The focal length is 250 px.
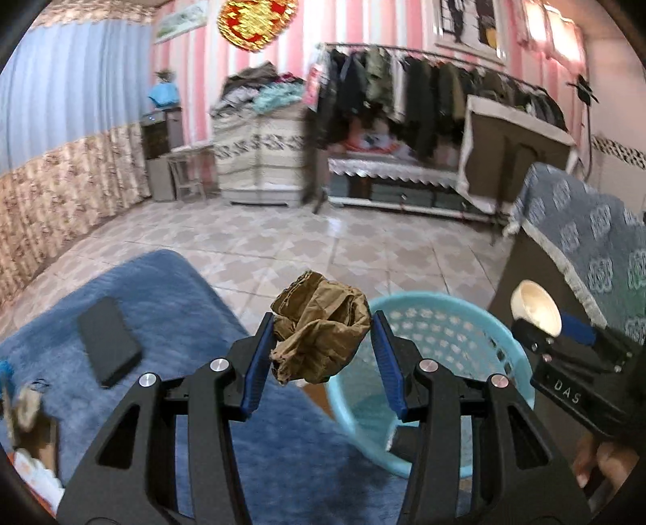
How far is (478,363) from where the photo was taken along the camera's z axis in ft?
0.952

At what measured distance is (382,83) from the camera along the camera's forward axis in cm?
133.9

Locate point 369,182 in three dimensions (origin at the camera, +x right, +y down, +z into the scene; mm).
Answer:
(365, -579, 1867)

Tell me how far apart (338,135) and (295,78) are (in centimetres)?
65.5

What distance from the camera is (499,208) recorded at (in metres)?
1.514

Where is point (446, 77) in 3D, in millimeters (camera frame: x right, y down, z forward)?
(868, -1260, 1254)

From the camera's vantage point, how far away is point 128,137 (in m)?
1.846

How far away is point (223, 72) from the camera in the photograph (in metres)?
1.840

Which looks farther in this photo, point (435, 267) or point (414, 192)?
point (414, 192)

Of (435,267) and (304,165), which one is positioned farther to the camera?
(304,165)

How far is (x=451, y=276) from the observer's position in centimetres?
120.9

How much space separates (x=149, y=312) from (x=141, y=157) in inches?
112.11

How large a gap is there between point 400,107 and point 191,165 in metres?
2.068

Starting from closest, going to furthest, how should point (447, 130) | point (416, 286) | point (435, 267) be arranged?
point (416, 286)
point (435, 267)
point (447, 130)

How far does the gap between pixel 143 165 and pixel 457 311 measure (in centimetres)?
312.2

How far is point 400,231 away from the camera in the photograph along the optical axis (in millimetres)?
1656

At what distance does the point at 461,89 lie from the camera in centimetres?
124.7

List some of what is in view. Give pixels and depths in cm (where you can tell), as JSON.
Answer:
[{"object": "black flat case", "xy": [108, 340]}, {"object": "crumpled brown paper wad", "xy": [319, 329], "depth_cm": 9.4}, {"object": "blue rug", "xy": [162, 295], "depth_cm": 30.6}, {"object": "lid", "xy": [535, 307]}, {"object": "light blue plastic basket", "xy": [444, 327], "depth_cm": 33.1}]
